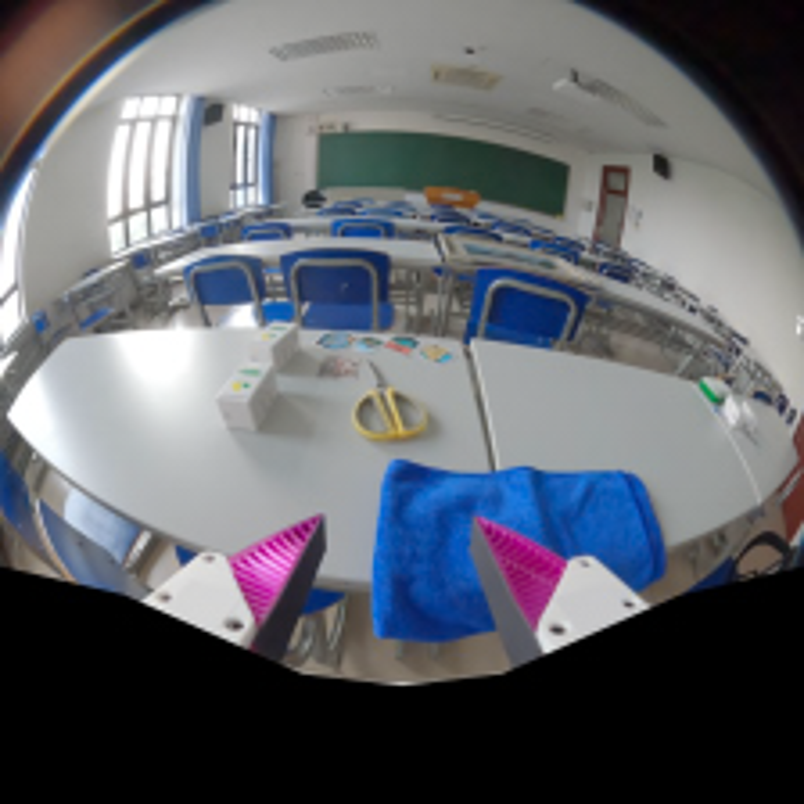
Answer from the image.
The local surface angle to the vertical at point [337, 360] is 90 deg.
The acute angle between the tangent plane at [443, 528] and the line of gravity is 82 deg.
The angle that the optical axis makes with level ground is 39 deg.
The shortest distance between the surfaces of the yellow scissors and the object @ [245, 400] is 10 cm.
